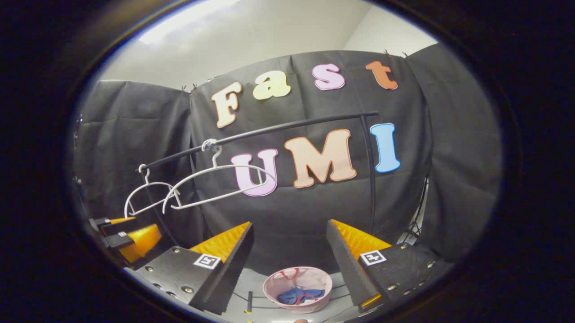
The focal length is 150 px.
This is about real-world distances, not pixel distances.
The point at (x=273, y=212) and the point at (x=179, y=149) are 75.1 cm apart.
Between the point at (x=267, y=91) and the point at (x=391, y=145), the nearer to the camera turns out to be the point at (x=391, y=145).
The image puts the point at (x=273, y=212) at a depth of 76.5 cm.
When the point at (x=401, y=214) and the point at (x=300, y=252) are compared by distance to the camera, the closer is the point at (x=401, y=214).
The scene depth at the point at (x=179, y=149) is 71.6 cm.
